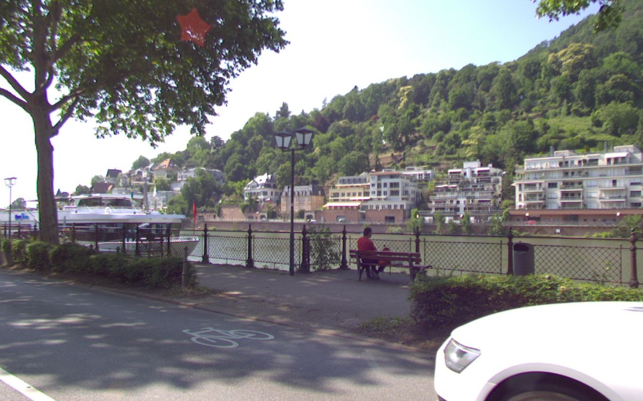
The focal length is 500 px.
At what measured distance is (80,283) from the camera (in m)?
12.6

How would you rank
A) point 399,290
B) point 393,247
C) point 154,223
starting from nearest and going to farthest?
point 399,290, point 393,247, point 154,223

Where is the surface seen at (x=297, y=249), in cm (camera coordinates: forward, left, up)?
(1378, 67, -130)

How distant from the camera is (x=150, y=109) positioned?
84.6ft

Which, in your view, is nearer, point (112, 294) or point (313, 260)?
point (112, 294)

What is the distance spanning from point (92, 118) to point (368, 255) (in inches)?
811

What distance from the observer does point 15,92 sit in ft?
62.4

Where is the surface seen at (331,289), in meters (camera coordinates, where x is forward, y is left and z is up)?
(10.95, -0.22, -1.89)

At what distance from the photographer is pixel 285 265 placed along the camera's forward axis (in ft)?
46.0

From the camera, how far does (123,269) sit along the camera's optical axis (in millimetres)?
11378

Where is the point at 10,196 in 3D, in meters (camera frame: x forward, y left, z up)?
(28.62, 17.67, 0.22)

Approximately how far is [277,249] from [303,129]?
339 centimetres

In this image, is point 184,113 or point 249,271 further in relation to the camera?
point 184,113

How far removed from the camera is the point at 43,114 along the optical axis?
65.0 ft

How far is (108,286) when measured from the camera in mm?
11774

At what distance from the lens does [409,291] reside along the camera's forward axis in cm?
1066

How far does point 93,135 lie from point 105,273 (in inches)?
736

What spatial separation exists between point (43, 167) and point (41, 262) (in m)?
6.17

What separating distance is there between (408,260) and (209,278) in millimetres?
5325

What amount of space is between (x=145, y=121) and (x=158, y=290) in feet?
65.8

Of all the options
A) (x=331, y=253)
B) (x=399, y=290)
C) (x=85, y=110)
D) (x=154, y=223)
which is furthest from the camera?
(x=154, y=223)

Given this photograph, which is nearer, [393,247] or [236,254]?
[393,247]

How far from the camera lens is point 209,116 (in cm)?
2446
